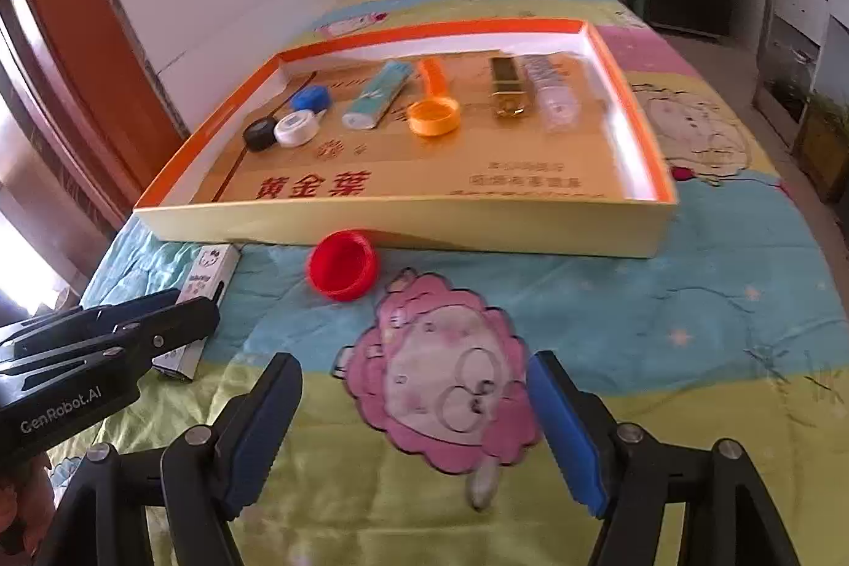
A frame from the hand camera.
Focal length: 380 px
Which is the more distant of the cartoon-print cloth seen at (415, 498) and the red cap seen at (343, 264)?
Farther: the red cap

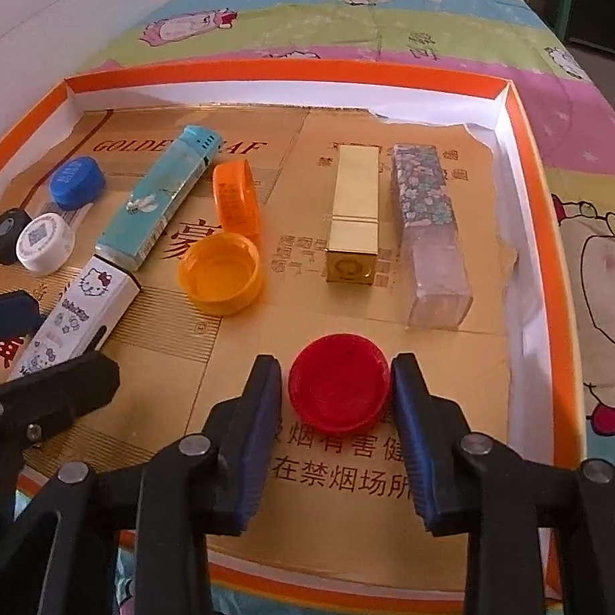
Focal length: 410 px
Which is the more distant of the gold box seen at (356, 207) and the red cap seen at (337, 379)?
Farther: the gold box

